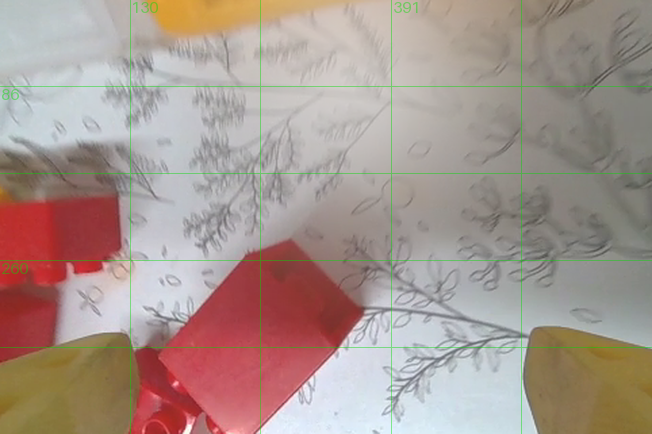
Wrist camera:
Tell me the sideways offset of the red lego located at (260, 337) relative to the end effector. Left: 0.7 inches.
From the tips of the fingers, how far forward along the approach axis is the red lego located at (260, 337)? Approximately 1.1 inches.
